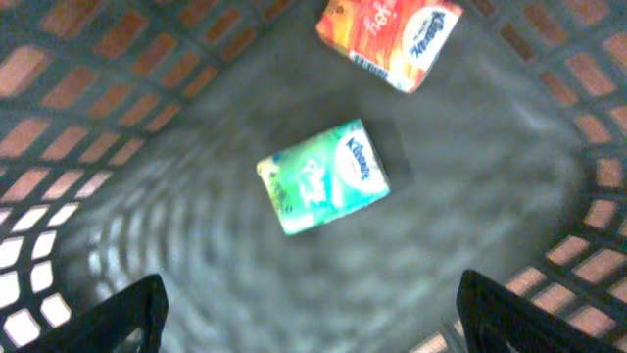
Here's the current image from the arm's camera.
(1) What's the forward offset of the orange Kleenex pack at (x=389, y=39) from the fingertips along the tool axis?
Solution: 5.4 inches.
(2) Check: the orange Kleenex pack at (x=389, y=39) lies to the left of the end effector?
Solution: Nope.
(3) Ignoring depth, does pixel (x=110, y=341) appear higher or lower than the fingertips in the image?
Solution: Lower.
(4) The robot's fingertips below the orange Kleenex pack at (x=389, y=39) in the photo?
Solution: Yep.
